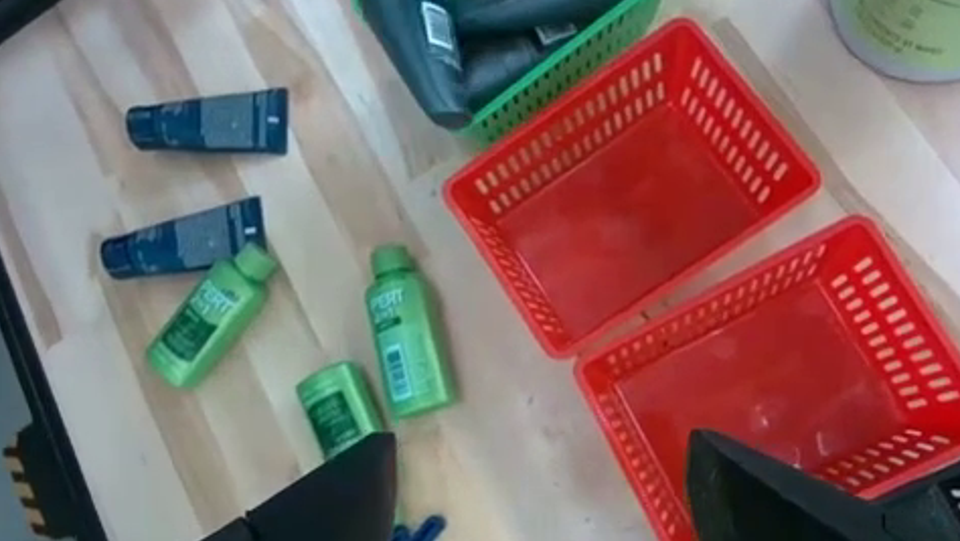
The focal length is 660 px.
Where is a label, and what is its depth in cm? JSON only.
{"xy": [948, 33], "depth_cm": 31.1}
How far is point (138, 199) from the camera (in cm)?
45.1
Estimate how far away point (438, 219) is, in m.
0.402
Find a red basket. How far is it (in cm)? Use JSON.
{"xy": [655, 167], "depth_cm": 37.6}
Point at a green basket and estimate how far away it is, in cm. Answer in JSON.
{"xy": [614, 31], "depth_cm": 34.5}
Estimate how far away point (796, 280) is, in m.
0.342
